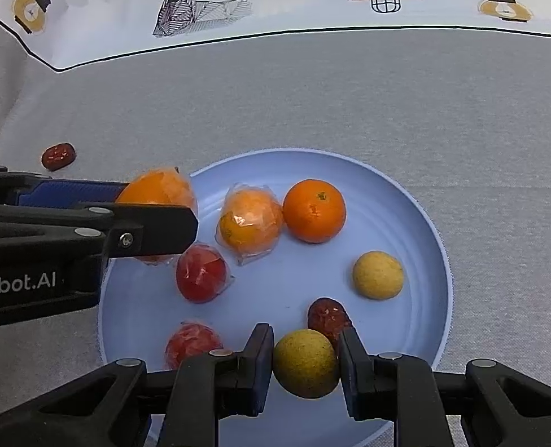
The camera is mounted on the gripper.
Locate a yellow fruit and estimate the distance from the camera (centimetres). (305, 363), 12.2 centimetres
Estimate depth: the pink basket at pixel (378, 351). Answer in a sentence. I don't see a pink basket.
Find the real distance, not the image one, between the plate at pixel (415, 231) and the point at (488, 298). Answer in a sentence. They're about 5.9 centimetres apart.
